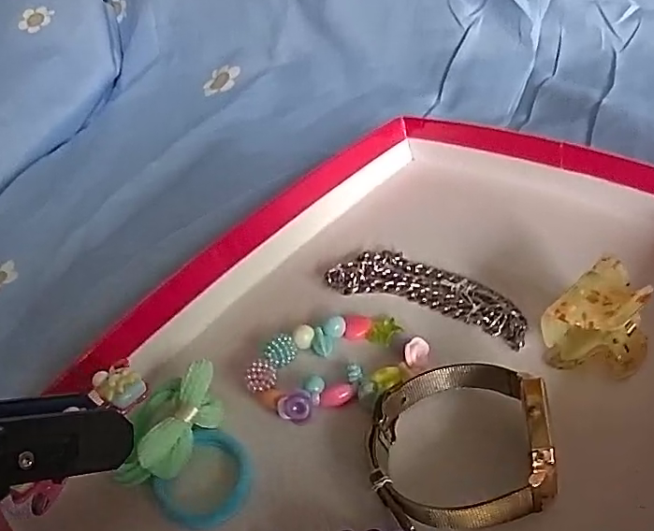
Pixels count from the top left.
[request] From the camera, how far is point x=380, y=1?
a: 227.9 cm
b: 23.2 cm
c: 49.7 cm
d: 106.4 cm
[reply] c
[request] Report the depth value at point x=416, y=61.
a: 47.3 cm
b: 68.1 cm
[reply] a
[request] Compute the depth of the gold watch at pixel x=472, y=447 in camera coordinates.
a: 7.1 cm
b: 16.7 cm
c: 10.9 cm
d: 25.5 cm
[reply] b
[request] In this picture, how far from the camera is point x=146, y=478?
a: 10.7 cm
b: 18.6 cm
[reply] b
[request] What's the distance between point x=430, y=131 and the gold watch at pixel x=472, y=447?
a: 12.7 cm
b: 19.9 cm
c: 31.1 cm
[reply] b
